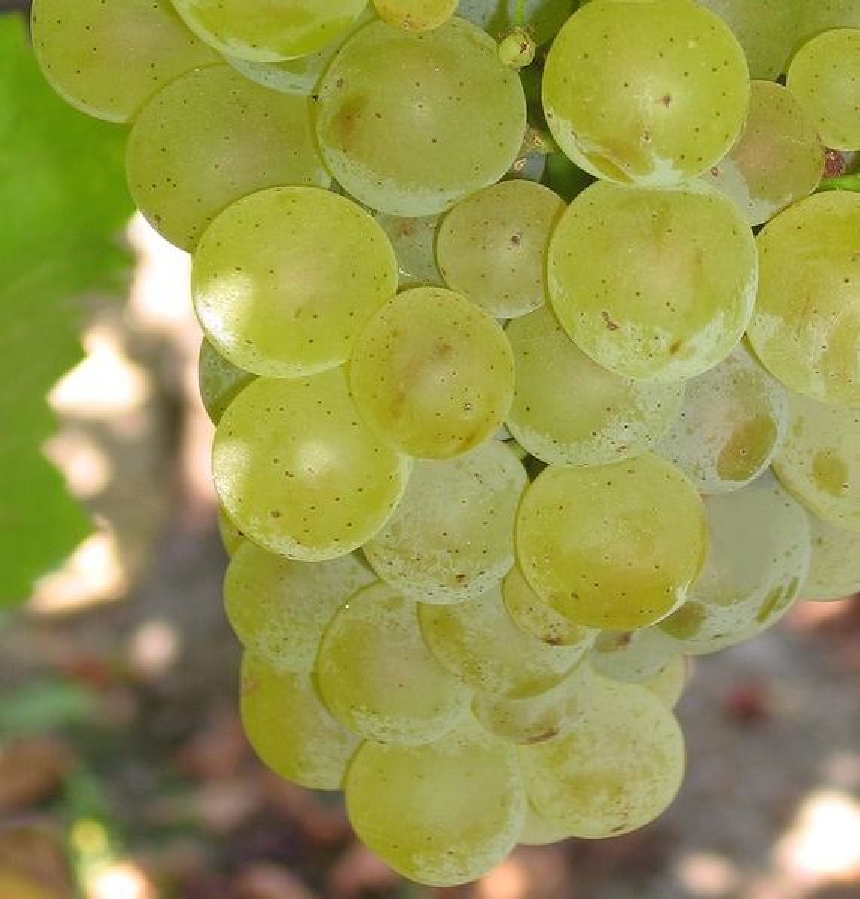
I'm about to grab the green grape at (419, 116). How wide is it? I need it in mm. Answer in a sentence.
The physical width of the green grape at (419, 116) comes out to 15 millimeters.

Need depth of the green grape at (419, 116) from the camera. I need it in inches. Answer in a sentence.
The camera is separated from the green grape at (419, 116) by 4.2 inches.

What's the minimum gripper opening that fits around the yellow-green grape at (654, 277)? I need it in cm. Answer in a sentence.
Side to side, the width of the yellow-green grape at (654, 277) is about 1.5 centimeters.

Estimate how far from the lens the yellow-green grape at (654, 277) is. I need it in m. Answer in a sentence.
The estimated depth of the yellow-green grape at (654, 277) from the camera is 0.107 meters.

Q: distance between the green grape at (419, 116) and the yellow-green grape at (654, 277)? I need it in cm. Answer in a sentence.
Between the green grape at (419, 116) and the yellow-green grape at (654, 277), the distance is 2.0 centimeters.

